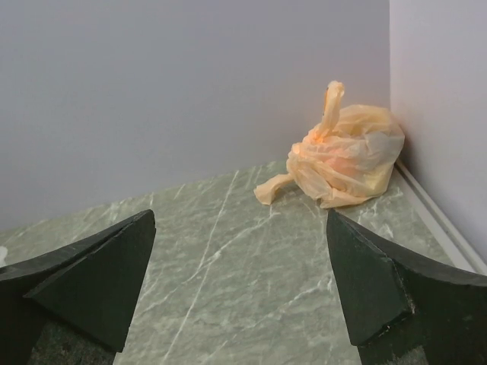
Query: how far forward must the claw go to be level with the plastic bag located at x=340, y=165
Give it in centimetres.
Result: That'd be 30.1 cm.
Query: In which lateral direction, left or right, does the plastic bag located at x=340, y=165 sit relative to the gripper?
Result: Right, no doubt.
